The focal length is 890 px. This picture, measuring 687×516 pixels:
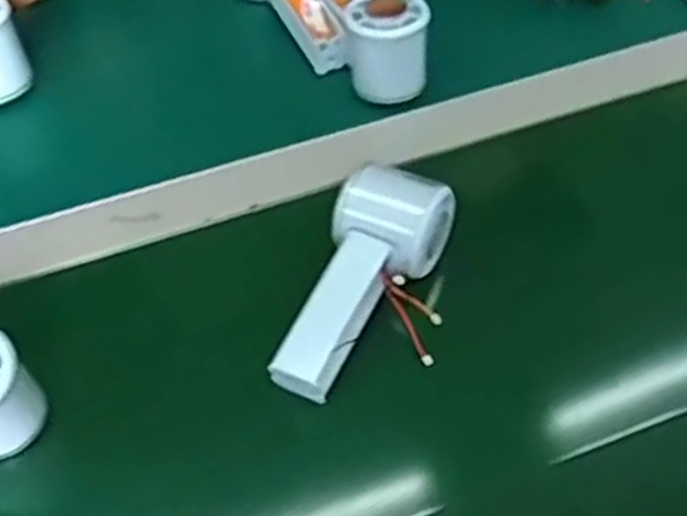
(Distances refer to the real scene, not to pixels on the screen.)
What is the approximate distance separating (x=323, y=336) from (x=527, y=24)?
0.36 m

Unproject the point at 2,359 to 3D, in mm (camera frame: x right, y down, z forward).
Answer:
(-173, 53, 456)

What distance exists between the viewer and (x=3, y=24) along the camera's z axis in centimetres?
63.5

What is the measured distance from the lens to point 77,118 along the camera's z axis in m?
0.72

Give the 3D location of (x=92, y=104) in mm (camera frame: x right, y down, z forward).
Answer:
(-198, -118, 729)

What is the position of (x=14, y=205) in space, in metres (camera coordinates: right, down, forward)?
(-0.252, -0.038, 0.703)

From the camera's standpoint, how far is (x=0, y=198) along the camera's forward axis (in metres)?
0.70

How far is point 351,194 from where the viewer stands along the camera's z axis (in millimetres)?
530

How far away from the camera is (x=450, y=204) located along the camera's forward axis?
0.54m

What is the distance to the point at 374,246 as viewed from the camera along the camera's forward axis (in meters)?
0.53

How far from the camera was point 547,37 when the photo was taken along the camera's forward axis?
0.73 meters

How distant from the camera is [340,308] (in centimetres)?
51.4

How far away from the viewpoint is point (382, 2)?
625 mm

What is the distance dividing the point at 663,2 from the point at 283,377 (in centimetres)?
45.1

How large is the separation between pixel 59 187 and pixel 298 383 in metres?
0.32
